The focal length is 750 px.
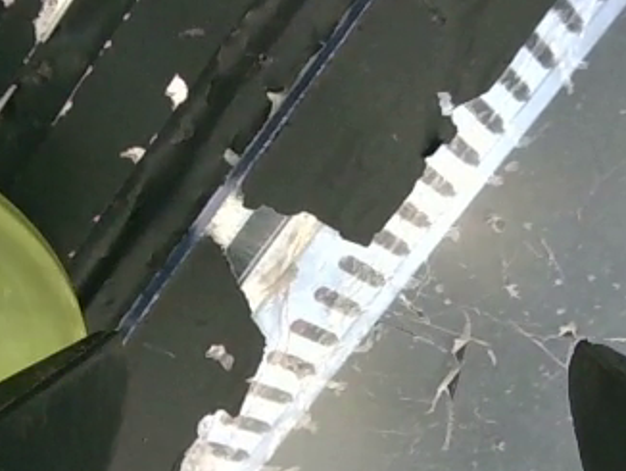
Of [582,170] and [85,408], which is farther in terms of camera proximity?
[582,170]

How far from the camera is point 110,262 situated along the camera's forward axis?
17.3 cm

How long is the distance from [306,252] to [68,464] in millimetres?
90

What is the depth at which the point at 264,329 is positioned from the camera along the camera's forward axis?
0.657 ft

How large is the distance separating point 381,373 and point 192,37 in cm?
11.9

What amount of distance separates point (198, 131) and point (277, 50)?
0.97 inches

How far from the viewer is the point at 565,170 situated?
222 millimetres

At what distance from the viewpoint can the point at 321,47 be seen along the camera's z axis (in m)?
0.169

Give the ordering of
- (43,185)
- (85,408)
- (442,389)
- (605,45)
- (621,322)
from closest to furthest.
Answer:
(85,408) < (43,185) < (605,45) < (442,389) < (621,322)

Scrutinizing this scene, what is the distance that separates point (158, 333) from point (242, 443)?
0.051m

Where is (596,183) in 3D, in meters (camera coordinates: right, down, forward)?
(0.089, -0.016, 0.232)

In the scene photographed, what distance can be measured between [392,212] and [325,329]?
3.8 centimetres

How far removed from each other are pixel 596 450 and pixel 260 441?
115mm

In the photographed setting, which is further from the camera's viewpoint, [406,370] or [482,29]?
[406,370]

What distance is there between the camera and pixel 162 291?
0.181 meters

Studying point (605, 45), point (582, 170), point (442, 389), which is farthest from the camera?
point (442, 389)

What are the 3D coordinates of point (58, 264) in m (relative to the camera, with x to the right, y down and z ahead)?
(-0.052, 0.006, 0.158)

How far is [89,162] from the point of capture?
0.160 metres

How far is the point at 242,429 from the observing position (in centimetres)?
21.5

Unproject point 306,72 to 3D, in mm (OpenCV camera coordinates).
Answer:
(-1, -36, 171)

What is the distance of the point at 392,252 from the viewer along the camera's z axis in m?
0.207

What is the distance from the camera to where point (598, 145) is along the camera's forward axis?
0.735 ft

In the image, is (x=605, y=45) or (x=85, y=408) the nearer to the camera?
(x=85, y=408)
